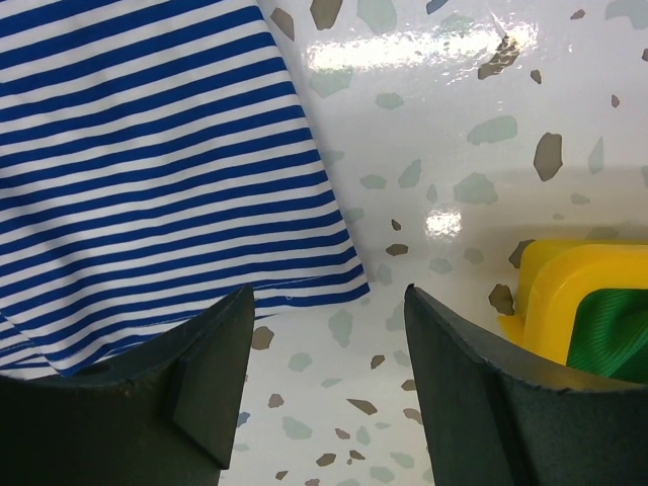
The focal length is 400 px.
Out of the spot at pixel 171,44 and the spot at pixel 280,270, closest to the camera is the spot at pixel 171,44.
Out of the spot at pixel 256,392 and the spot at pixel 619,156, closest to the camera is the spot at pixel 619,156.
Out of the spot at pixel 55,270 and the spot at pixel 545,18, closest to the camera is the spot at pixel 545,18.
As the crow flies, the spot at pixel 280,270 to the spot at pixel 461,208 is nine centimetres.
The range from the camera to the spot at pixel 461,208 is eighteen centimetres.
